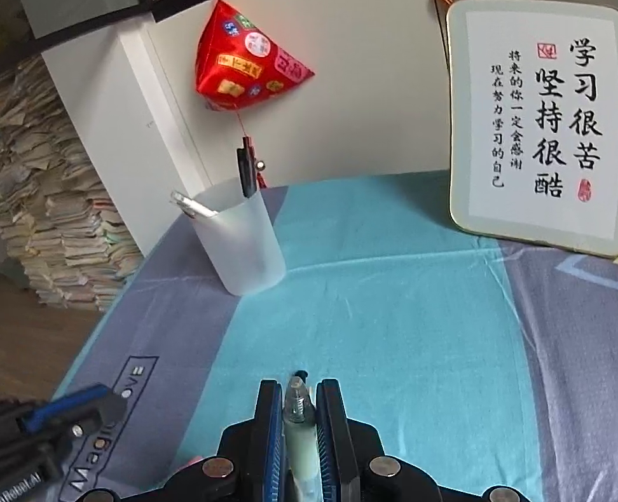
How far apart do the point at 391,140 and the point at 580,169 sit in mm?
426

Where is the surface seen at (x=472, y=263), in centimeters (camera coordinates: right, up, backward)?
(14.7, -0.9, -33.2)

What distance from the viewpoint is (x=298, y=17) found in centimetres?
57.9

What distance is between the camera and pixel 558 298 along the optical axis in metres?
0.273

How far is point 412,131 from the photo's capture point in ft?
2.175

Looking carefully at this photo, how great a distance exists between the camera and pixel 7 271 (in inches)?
65.14

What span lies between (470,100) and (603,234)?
0.581 feet

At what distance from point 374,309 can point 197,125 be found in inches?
23.82

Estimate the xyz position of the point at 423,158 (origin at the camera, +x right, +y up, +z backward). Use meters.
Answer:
(0.211, 0.173, -0.689)

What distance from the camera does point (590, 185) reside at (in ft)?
0.936

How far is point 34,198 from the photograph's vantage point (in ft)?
3.606

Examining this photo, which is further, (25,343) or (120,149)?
(25,343)

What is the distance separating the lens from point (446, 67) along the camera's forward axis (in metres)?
0.574

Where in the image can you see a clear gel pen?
[299, 431]

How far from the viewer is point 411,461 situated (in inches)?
8.22

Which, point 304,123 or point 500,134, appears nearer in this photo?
point 500,134

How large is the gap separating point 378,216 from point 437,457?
0.279 m

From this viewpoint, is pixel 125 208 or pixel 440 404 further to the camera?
pixel 125 208
